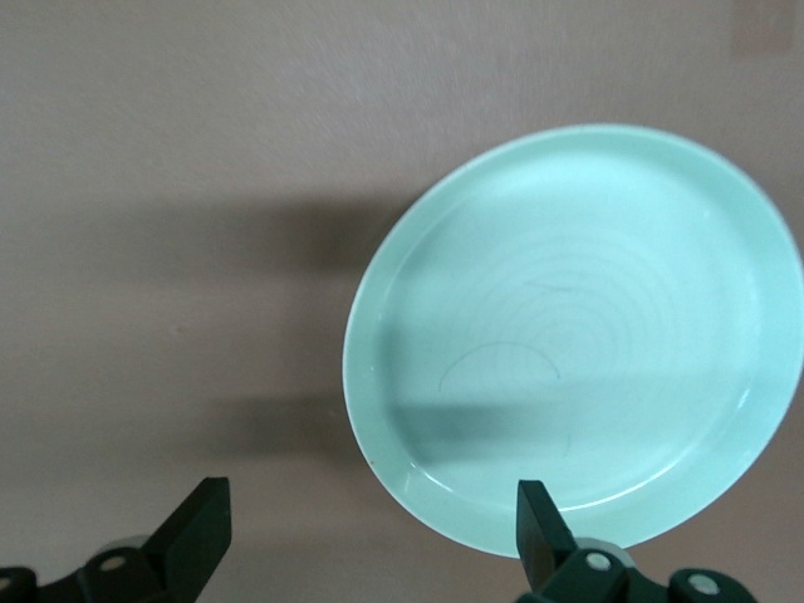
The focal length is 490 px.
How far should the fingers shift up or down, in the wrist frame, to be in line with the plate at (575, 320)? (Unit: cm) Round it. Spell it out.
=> five centimetres up
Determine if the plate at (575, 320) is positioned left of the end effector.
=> no
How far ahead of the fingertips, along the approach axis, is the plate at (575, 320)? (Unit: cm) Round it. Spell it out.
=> four centimetres
